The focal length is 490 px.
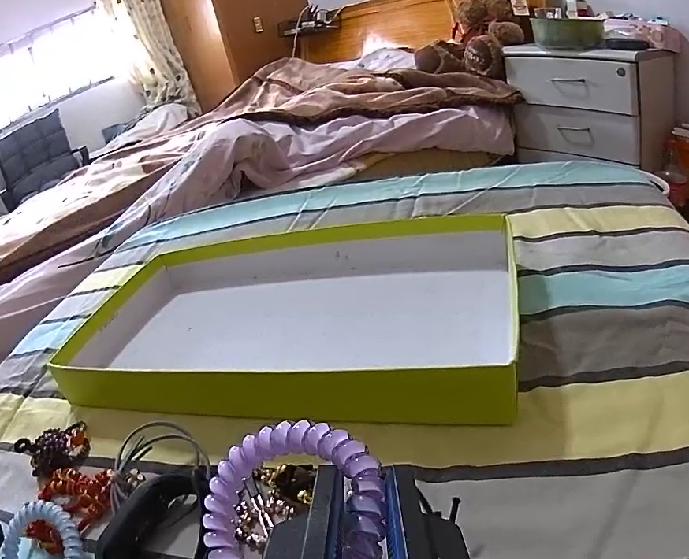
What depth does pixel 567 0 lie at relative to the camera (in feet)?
4.534

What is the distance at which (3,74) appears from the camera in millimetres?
2209

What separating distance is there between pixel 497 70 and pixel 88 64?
2509 millimetres

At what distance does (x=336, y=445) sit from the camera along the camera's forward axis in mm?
124

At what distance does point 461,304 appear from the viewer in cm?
27.9

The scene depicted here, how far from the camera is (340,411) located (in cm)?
21.3

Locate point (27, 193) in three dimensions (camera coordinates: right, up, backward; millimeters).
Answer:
(-1728, 545, -2233)

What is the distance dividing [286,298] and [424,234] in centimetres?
10.3

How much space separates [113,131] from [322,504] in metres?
3.155

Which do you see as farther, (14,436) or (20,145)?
(20,145)

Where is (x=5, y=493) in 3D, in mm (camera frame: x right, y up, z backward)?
(-207, -118, -218)

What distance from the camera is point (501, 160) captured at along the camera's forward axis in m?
1.360

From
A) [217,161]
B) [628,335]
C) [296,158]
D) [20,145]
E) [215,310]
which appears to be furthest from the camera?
[20,145]

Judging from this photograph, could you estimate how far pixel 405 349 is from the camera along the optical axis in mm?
253

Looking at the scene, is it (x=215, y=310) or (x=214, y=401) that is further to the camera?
(x=215, y=310)

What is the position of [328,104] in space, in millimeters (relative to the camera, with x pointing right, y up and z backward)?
(-43, 451, -1188)

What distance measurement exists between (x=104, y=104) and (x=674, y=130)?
9.650 ft

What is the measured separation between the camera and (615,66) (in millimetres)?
991

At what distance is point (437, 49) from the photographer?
139.5 centimetres

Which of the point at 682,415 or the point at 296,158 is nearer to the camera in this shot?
the point at 682,415

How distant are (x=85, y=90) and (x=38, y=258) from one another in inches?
91.04

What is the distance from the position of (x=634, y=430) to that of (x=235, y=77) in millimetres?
2567

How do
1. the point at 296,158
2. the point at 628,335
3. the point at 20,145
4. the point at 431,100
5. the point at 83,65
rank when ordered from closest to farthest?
the point at 628,335
the point at 296,158
the point at 431,100
the point at 20,145
the point at 83,65
